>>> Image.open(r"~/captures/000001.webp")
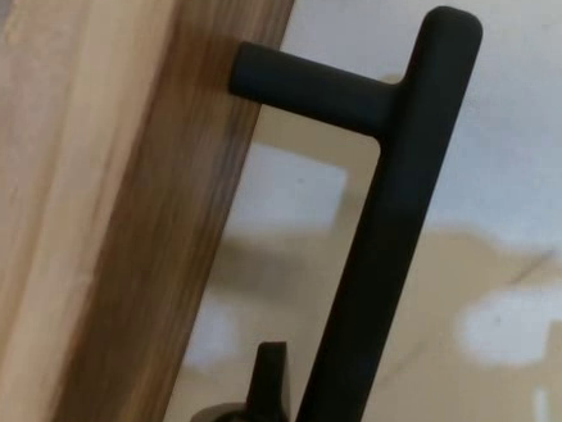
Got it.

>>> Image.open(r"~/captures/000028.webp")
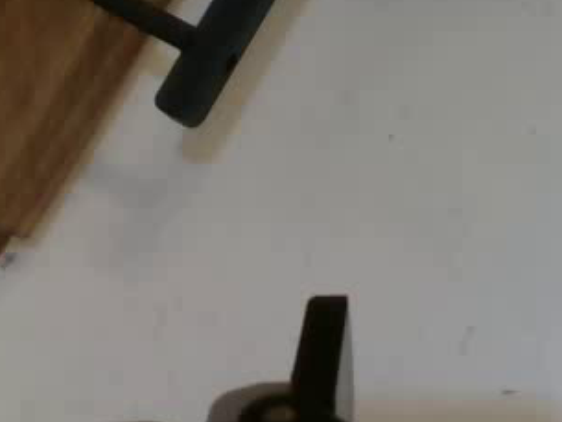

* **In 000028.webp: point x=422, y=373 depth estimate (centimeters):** 41.1
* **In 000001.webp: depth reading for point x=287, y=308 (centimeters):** 25.5
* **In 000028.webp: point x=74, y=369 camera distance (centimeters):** 44.7
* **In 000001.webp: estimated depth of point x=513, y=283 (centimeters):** 24.6
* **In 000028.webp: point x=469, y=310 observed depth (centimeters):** 41.1
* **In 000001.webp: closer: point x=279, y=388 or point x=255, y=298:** point x=279, y=388
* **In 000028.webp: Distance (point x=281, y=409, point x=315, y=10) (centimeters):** 33.4
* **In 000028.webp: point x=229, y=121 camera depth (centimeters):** 44.9
